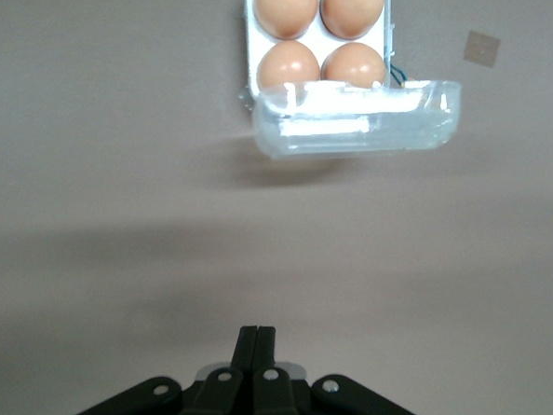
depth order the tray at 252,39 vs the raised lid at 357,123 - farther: the tray
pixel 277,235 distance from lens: 11.9 inches
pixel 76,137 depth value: 10.7 inches
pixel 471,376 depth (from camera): 13.8 inches
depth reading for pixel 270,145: 6.8 inches
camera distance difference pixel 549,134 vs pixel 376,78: 3.1 inches
